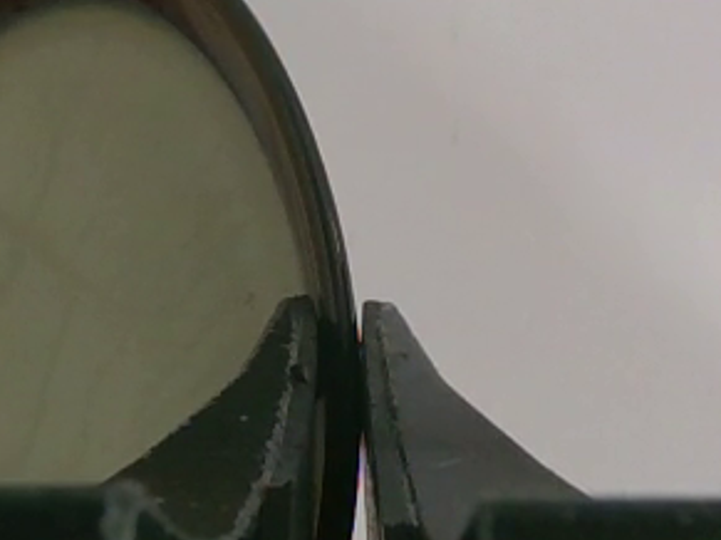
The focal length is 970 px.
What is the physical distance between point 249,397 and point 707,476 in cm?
42.1

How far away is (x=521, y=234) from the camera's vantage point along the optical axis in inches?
18.40

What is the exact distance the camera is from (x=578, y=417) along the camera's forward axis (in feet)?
1.594

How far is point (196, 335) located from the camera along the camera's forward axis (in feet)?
0.597

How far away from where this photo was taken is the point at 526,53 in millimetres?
442

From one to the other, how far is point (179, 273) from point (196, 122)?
2.9 centimetres

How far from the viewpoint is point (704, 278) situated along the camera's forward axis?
1.471 feet

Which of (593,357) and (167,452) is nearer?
(167,452)

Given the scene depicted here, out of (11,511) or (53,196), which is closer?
(11,511)

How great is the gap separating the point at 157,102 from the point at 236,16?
1.43 inches

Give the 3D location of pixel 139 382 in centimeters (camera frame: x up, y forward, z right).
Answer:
(-2.1, 19.2, -4.4)

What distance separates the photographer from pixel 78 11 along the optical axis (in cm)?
20.1

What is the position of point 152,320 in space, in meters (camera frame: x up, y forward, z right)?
(-0.009, 0.189, -0.041)

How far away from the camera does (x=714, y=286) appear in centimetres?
44.8

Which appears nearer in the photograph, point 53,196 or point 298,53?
point 53,196

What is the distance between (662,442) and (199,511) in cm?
43.9

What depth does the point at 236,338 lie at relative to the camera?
17.5 cm
